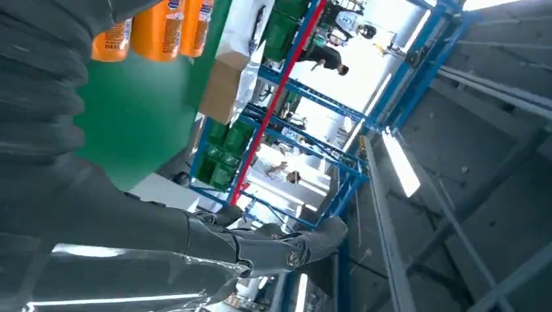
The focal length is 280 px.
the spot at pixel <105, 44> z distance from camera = 38.1 centimetres.
